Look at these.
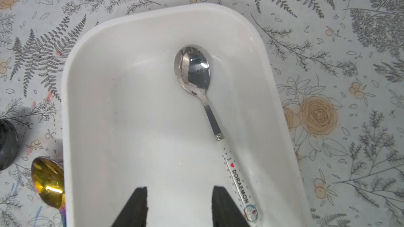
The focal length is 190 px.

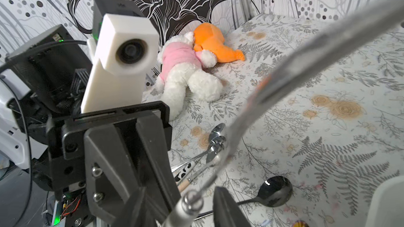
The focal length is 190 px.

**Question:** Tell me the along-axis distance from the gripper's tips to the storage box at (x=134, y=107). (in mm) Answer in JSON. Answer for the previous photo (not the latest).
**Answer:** {"value_mm": 112}

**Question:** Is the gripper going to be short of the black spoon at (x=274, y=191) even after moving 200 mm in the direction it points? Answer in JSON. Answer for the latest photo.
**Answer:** {"value": false}

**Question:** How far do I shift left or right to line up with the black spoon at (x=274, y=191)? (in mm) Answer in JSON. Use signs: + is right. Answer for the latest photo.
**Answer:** {"right_mm": 139}

